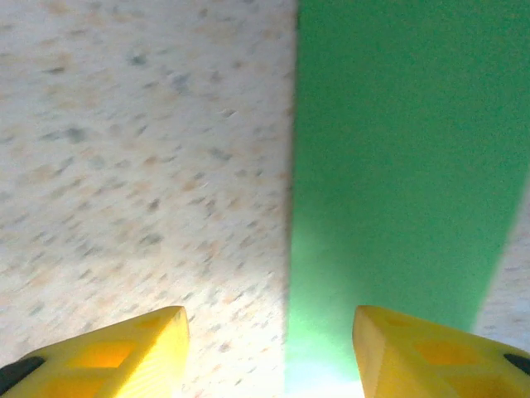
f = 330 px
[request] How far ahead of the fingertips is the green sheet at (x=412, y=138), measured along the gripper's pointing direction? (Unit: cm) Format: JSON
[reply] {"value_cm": 4.5}
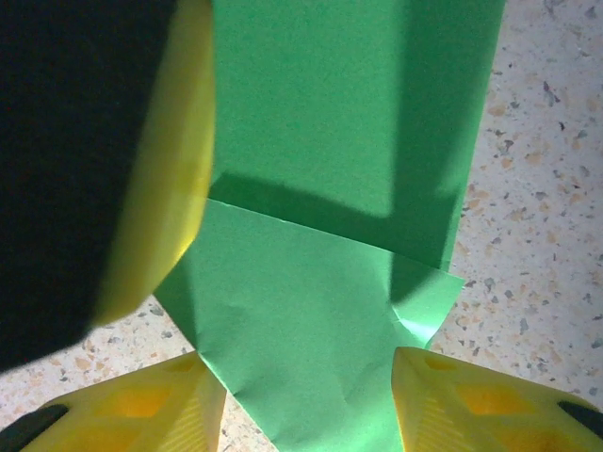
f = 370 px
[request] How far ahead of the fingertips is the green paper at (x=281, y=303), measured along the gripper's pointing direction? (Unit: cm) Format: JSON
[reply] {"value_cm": 1.4}
